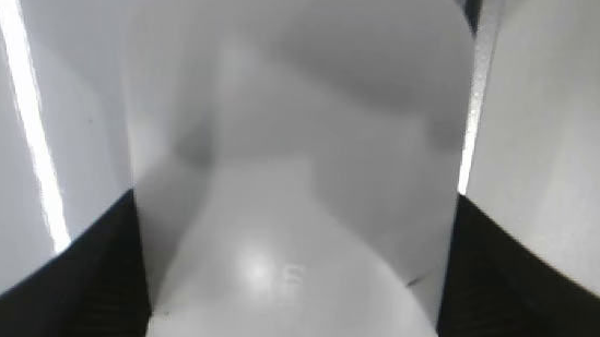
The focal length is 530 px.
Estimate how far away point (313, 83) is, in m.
0.092
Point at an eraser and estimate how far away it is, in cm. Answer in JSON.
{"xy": [294, 106], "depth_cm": 9.3}
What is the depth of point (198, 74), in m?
0.092
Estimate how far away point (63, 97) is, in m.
0.153
